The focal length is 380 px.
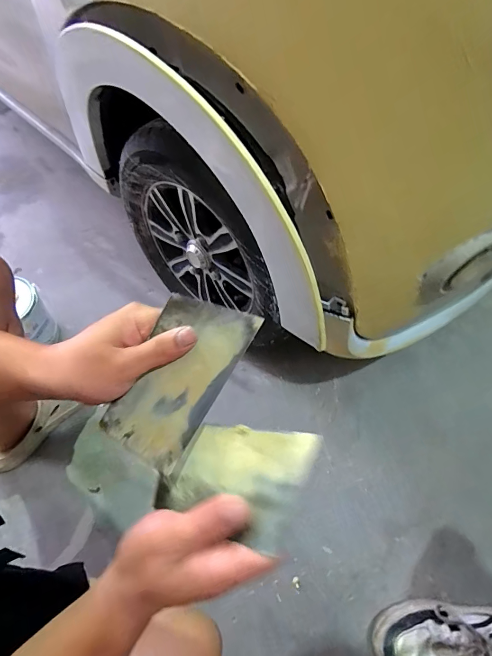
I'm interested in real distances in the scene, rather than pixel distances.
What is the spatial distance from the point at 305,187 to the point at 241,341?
276 millimetres

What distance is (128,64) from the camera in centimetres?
85.1

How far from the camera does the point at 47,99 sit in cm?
91.3

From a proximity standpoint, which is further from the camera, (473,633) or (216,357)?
(473,633)

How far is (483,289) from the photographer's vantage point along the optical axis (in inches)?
31.43

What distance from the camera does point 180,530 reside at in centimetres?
25.2

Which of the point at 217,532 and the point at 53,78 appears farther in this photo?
the point at 53,78

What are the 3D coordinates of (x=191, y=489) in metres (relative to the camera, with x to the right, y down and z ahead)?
(-0.043, 0.127, 0.293)

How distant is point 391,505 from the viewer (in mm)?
781

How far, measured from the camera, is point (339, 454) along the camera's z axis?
834 mm

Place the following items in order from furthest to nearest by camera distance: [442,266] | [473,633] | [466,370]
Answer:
1. [466,370]
2. [473,633]
3. [442,266]

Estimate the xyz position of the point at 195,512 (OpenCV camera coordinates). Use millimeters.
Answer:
(-35, 127, 258)

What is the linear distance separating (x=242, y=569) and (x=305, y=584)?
0.573 metres

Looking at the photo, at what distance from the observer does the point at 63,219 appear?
1.107m

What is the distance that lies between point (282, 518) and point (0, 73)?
1269mm

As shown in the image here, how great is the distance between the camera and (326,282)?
573 mm

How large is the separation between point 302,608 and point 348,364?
520 mm

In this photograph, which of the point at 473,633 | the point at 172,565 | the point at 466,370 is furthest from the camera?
the point at 466,370

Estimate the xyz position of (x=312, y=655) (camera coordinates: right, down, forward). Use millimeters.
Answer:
(111, 553, 630)

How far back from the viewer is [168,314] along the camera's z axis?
30.4cm

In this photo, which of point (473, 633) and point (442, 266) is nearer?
point (442, 266)

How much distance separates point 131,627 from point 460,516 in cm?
75.2

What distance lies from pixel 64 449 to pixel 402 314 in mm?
715
